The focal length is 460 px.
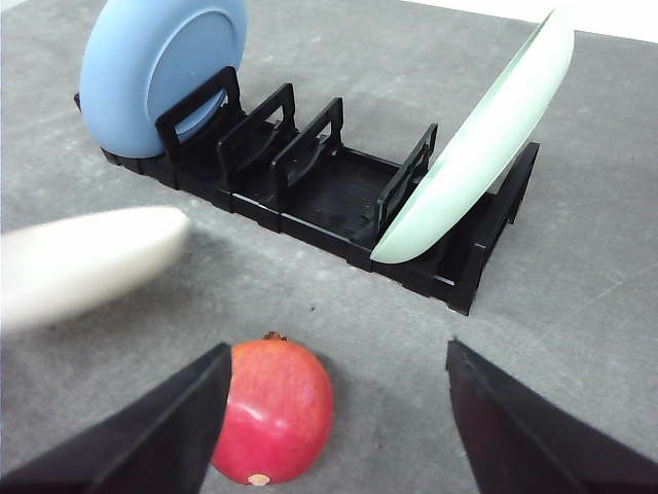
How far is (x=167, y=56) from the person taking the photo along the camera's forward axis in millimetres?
375

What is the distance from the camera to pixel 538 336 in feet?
1.110

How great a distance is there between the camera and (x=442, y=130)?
1.638ft

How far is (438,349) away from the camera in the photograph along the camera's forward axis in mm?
336

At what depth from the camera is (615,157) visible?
454mm

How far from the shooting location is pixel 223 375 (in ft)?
0.380

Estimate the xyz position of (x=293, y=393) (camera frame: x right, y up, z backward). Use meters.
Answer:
(-0.024, -0.080, -0.253)

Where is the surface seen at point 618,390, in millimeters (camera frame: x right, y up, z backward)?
(185, -96, -309)

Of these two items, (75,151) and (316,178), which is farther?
(75,151)

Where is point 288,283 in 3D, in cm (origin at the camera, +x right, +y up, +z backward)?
(-4.1, -3.1, -38.2)

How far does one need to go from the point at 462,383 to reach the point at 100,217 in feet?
1.216

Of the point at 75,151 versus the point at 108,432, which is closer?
the point at 108,432

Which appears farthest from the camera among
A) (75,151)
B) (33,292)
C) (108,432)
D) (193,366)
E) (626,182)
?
(75,151)

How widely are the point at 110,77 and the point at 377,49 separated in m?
0.371

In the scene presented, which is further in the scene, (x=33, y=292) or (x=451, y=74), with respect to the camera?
(x=451, y=74)

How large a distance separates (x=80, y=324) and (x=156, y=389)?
1.035 ft

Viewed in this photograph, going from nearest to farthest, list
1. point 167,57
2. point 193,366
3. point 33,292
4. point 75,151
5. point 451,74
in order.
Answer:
point 193,366
point 33,292
point 167,57
point 75,151
point 451,74

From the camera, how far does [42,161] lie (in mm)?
505

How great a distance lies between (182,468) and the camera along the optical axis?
93mm

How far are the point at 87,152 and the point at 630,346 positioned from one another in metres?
0.539

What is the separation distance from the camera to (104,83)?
35.4cm

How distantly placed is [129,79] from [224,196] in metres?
0.120

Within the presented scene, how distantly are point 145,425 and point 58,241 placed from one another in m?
0.339
